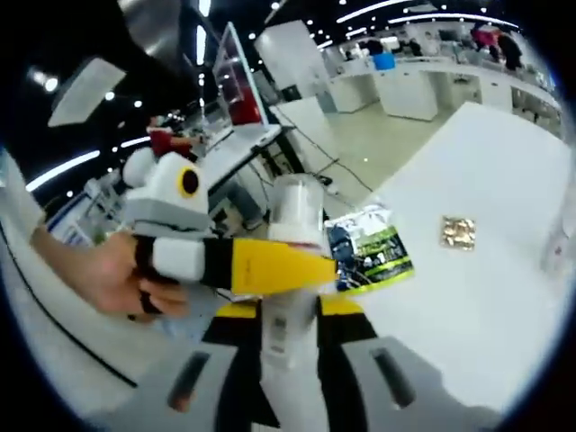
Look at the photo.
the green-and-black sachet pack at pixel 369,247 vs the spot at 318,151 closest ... green-and-black sachet pack at pixel 369,247
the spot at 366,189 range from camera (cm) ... 151
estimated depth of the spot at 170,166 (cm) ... 13
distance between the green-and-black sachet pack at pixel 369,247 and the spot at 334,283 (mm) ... 79
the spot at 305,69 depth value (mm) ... 3287
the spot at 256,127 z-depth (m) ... 0.35
